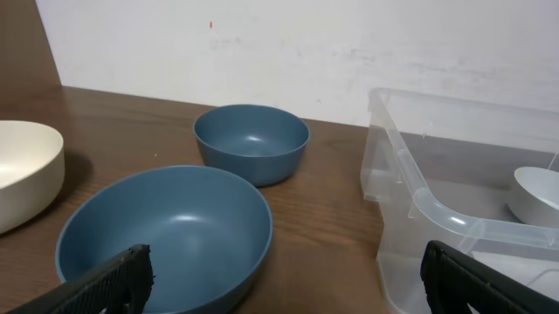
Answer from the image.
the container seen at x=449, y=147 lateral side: right
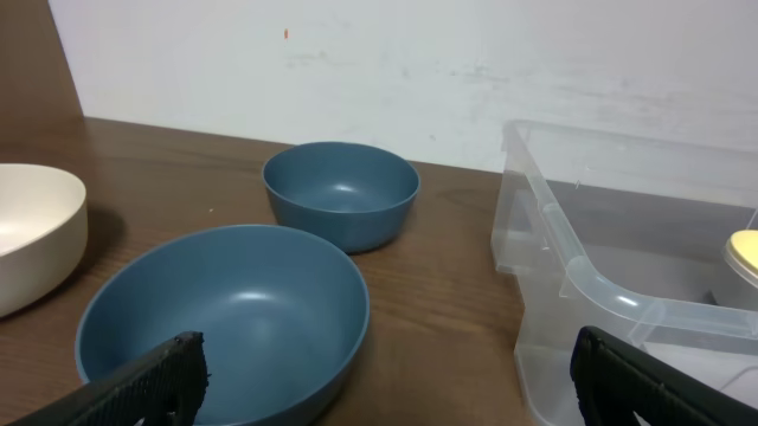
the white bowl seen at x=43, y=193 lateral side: left
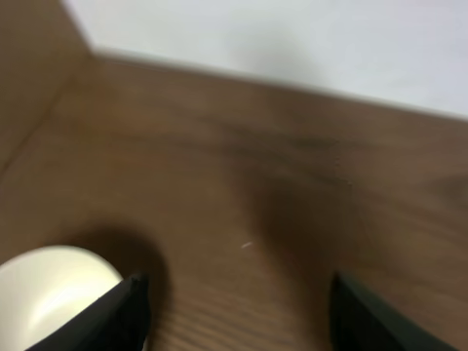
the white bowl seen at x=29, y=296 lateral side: left
